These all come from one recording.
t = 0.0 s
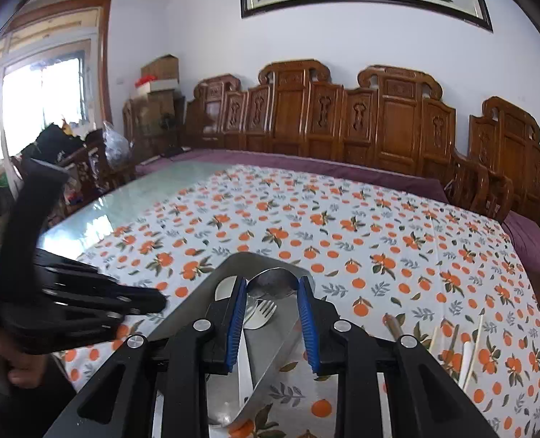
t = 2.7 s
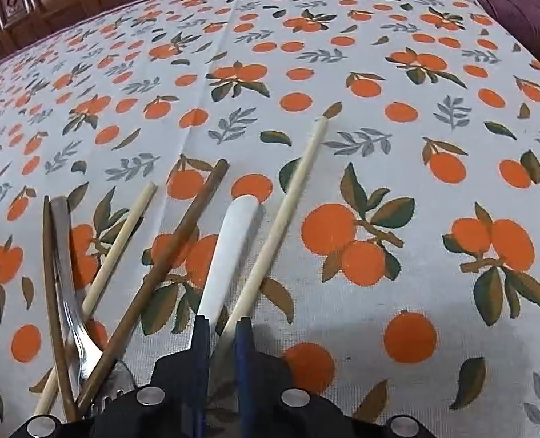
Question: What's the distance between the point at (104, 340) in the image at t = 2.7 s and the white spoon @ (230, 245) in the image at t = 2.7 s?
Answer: 7.1 cm

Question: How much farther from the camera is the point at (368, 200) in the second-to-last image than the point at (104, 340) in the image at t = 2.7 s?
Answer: 40.6 cm

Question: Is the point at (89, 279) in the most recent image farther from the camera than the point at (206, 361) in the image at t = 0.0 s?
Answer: yes

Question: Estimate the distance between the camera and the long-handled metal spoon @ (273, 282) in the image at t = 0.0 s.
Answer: 11.7 cm

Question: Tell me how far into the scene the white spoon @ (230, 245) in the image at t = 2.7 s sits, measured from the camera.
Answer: 15.3 cm

